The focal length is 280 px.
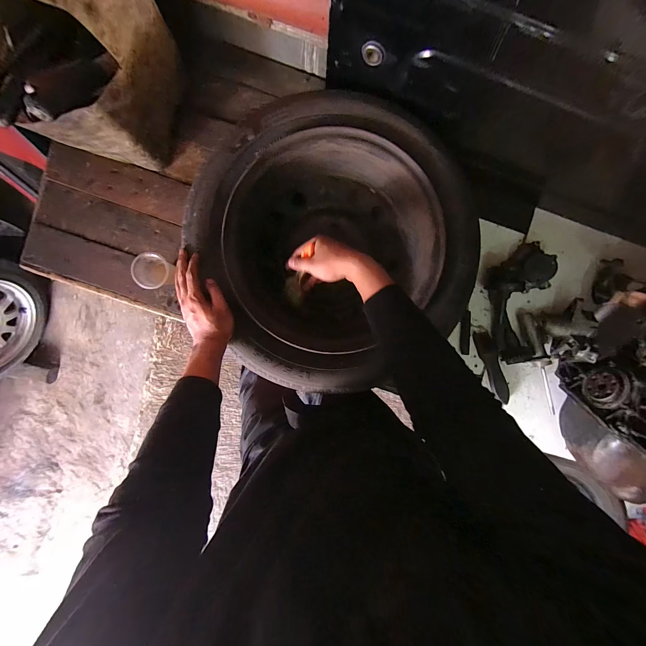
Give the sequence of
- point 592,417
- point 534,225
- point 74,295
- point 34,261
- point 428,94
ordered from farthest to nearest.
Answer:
point 74,295
point 534,225
point 34,261
point 592,417
point 428,94

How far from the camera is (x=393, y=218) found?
0.57 metres

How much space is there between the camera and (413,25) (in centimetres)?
38.5

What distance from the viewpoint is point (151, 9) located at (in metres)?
0.46

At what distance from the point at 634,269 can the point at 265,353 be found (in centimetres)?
86.8

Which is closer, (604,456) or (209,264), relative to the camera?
(209,264)

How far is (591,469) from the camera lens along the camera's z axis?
57.6 cm

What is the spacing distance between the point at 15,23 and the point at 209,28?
331 millimetres

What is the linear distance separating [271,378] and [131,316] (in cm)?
119.2

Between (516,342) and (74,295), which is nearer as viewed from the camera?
(516,342)

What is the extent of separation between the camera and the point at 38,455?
138.1 cm

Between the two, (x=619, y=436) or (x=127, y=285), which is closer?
(x=619, y=436)

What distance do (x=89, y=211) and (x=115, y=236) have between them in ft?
0.24

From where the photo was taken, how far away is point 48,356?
1.34 metres

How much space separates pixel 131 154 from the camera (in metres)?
0.55

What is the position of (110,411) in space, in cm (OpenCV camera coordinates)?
(-104.4, 43.4, 136.9)

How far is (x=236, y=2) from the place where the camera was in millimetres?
503

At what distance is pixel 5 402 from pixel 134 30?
1.73 meters

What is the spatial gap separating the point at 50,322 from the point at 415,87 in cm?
174.6

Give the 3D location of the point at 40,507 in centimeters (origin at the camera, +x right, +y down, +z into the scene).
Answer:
(-136.6, 89.3, 134.6)

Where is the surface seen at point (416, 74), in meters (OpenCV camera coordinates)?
(0.145, -0.387, 0.434)

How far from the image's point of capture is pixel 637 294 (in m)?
0.60

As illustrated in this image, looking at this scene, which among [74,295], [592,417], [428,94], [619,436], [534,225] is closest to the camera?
[428,94]
